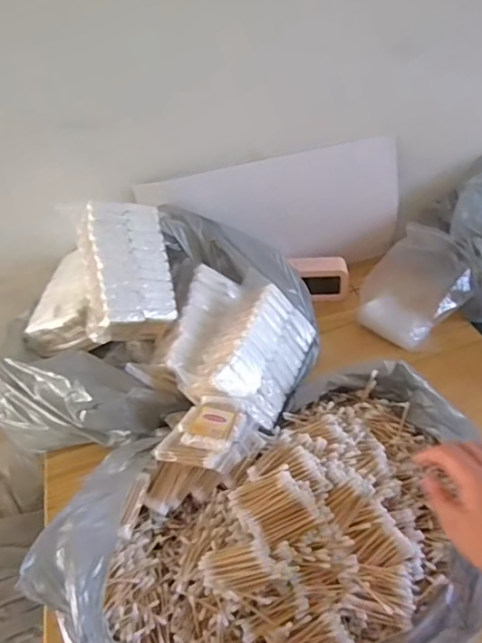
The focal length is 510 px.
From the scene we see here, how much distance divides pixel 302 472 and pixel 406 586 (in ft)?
0.508

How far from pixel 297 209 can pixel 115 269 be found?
51.9cm

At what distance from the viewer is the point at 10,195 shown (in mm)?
925

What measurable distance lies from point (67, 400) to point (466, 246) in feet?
2.364

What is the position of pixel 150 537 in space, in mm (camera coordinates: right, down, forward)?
(-105, 251, 594)

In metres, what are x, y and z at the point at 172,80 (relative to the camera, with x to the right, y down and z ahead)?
(-0.148, -0.522, 1.105)

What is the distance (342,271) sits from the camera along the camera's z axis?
3.285ft

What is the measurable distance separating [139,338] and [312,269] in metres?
0.388

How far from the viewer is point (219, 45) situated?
1087mm

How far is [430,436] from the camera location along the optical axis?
0.638 m

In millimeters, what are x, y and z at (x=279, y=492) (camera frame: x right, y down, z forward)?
(43, 192, 574)

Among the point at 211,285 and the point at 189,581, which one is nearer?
the point at 189,581

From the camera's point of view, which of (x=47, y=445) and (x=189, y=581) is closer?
(x=189, y=581)

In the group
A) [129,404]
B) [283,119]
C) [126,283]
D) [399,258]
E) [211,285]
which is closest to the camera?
[129,404]

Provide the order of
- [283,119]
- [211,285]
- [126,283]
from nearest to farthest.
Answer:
[126,283] → [211,285] → [283,119]

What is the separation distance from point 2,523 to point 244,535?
0.798m

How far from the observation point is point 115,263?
2.428 ft

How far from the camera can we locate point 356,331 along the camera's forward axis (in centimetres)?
101.0

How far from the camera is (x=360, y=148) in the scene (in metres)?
1.014

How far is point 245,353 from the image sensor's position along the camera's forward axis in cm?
68.0

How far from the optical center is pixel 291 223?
3.755 feet

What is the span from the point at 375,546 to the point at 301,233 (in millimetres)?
745

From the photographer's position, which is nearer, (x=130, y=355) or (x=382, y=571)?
(x=382, y=571)
